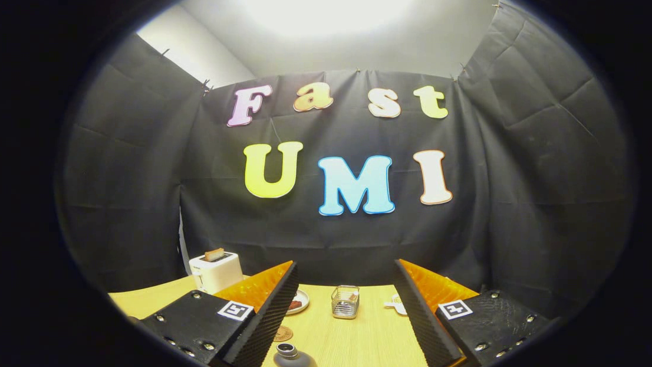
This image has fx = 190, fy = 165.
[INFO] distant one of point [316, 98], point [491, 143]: Point [316, 98]
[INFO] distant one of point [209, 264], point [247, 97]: Point [247, 97]
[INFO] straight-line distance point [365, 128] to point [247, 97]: 821 millimeters
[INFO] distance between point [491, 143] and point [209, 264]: 1260 millimeters
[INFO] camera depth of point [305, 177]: 876 millimeters
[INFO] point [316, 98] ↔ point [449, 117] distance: 726 millimeters
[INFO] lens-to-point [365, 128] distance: 870 millimeters
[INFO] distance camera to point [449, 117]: 801 millimeters
